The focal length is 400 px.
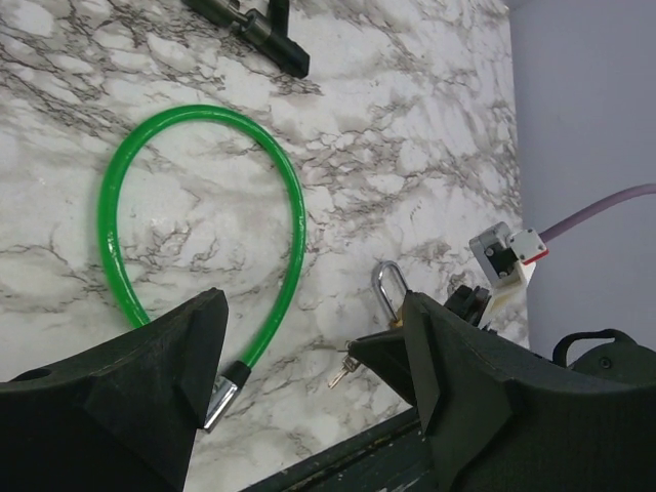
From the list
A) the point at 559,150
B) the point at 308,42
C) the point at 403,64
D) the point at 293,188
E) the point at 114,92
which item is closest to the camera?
the point at 114,92

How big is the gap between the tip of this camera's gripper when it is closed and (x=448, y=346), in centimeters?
6.4

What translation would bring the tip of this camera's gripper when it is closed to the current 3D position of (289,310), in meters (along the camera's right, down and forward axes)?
(-0.034, 0.038, 0.241)

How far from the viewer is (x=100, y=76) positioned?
0.282 meters

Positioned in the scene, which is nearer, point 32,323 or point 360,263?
point 32,323

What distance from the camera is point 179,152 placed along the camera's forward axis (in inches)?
12.59

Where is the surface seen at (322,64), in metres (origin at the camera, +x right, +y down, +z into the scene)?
(-0.010, -0.204, 0.437)

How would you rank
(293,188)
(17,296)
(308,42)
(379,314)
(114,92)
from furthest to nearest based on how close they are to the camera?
(379,314) > (308,42) > (293,188) > (114,92) > (17,296)

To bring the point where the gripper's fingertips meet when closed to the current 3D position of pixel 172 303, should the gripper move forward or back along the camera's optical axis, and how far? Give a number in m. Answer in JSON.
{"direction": "forward", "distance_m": 0.161}

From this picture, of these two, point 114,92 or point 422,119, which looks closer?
point 114,92

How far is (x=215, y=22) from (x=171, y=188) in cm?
15.0

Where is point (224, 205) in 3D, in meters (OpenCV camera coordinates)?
(-0.092, -0.039, 0.346)

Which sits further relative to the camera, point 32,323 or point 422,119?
point 422,119

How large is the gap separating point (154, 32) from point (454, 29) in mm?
524

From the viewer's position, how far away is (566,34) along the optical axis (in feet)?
2.571

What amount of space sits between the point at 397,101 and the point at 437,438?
0.497 metres

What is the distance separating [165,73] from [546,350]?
0.833 metres

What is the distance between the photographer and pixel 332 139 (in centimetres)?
44.2

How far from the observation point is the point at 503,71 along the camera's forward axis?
0.794 metres

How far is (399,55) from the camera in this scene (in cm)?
54.0

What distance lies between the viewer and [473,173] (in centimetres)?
67.4

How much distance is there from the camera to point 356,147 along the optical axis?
0.469 m

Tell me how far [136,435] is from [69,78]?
278mm

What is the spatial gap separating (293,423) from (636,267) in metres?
0.677

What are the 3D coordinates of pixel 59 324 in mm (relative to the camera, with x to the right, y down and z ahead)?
(-176, 48, 258)

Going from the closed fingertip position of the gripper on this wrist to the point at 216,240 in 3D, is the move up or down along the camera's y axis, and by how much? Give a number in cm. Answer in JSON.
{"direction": "up", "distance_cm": 2.8}

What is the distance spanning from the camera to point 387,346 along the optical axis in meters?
0.353
